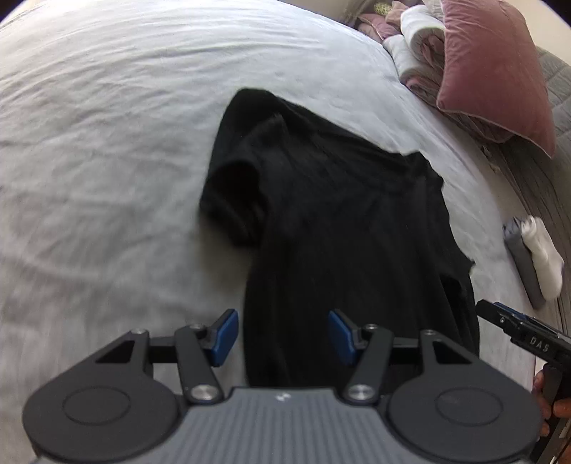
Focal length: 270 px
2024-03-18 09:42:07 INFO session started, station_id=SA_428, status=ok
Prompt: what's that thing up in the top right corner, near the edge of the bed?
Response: it's a dusty red pillow.

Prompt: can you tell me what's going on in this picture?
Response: a dark piece of clothing is lying crumpled on a white sheet, with a black gripper at the bottom, a hand holding another black device on the right, and a reddish pillow in the top right.

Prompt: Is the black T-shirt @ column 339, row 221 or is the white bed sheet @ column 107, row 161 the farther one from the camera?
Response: the black T-shirt

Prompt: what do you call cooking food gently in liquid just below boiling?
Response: simmering

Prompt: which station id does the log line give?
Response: the station id is SA_428.

